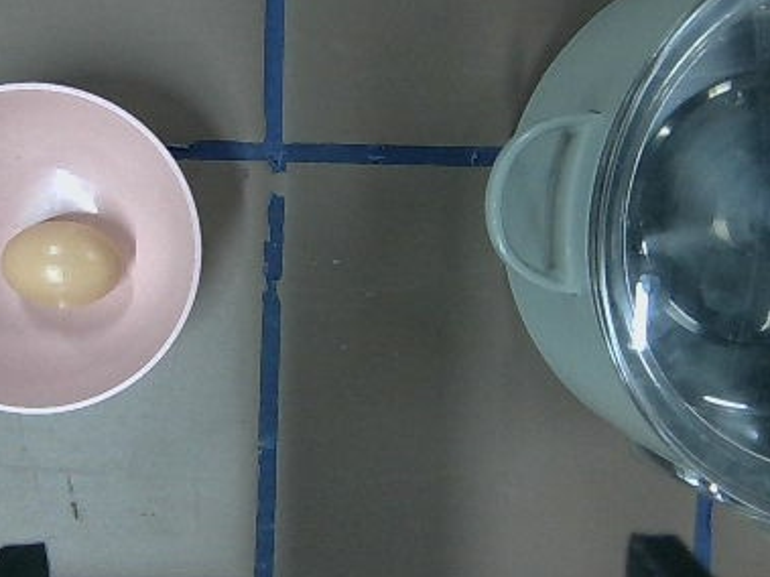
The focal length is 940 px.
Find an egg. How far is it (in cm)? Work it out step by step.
Position in the image: (61, 265)
Endpoints: (1, 264), (122, 264)
Span in the image = 122 - 1 = 121 px
Actual span ≈ 5.8 cm
Distance from the camera = focal length * actual span / span in the image = 940 * 5.8 / 121 = 45.1 cm
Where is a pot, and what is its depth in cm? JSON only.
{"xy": [557, 226], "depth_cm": 37.7}
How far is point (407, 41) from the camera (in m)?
0.482
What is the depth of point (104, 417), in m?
0.499
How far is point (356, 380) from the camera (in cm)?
50.0
